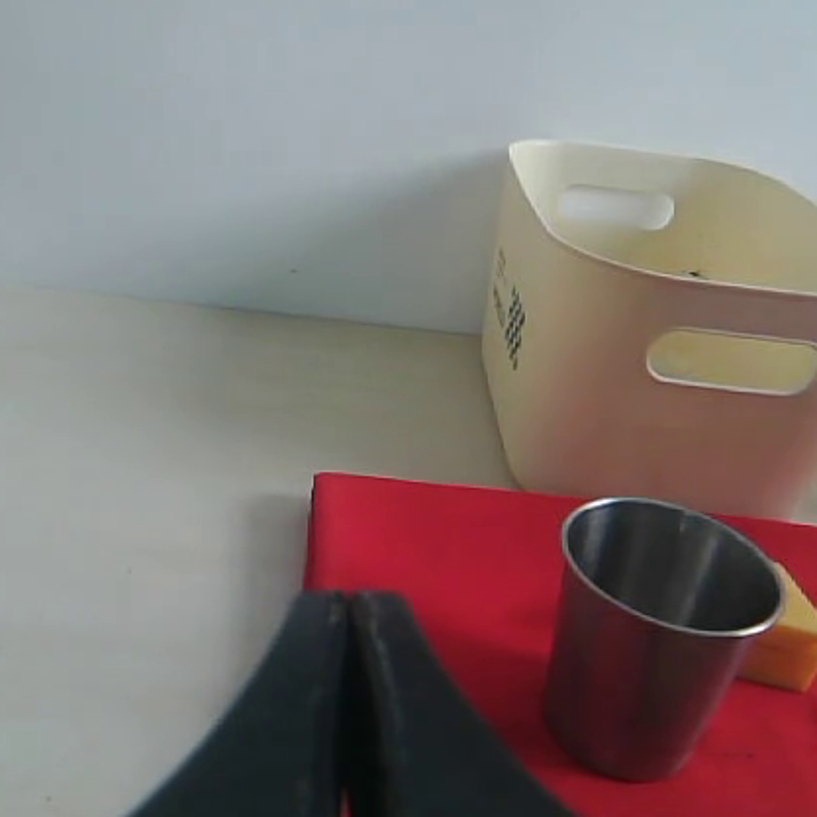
Operator: Could you estimate how far the basket at pixel (688, 322) is from the camera?
Robot: The depth is 17.3 in.
Operator: Can I get the width of the cup at pixel (671, 594)?
Robot: About 2.4 in.
Operator: How long does the cup at pixel (671, 594) measure from end to end?
Robot: around 3.8 in
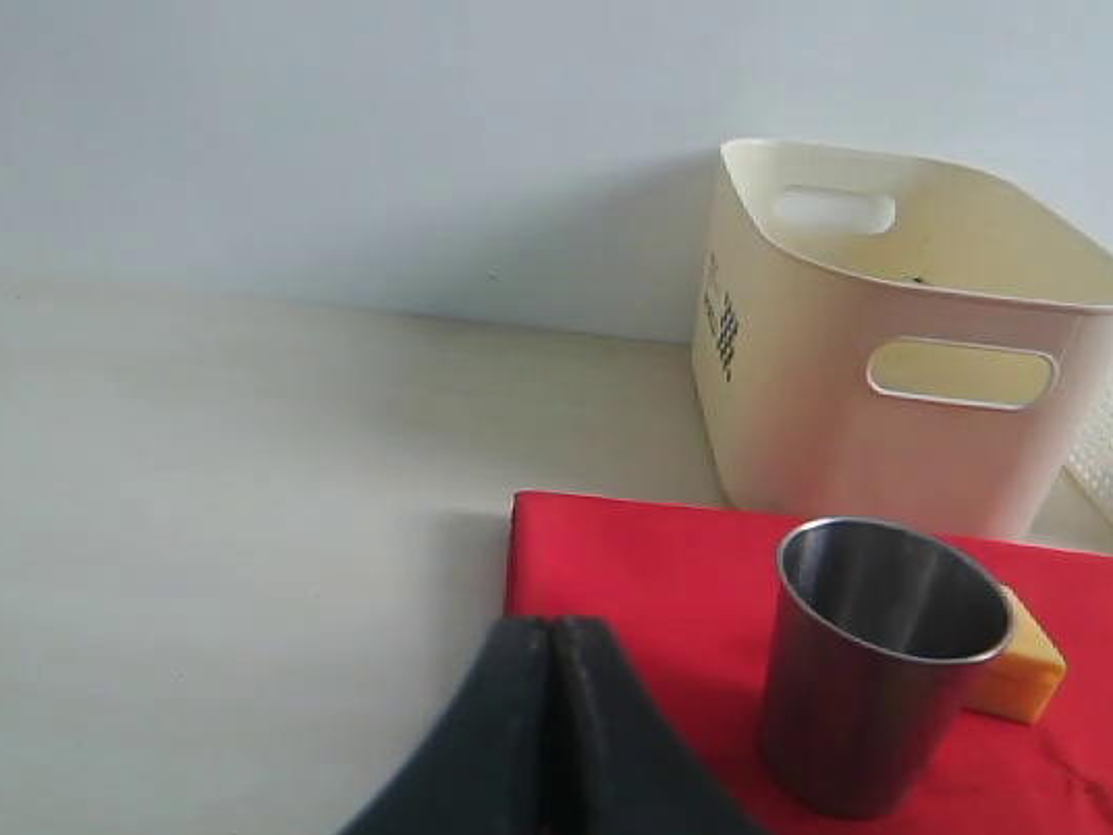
Operator: Could you estimate how far the basket at pixel (910, 331) is from the camera?
Robot: The depth is 17.3 in.
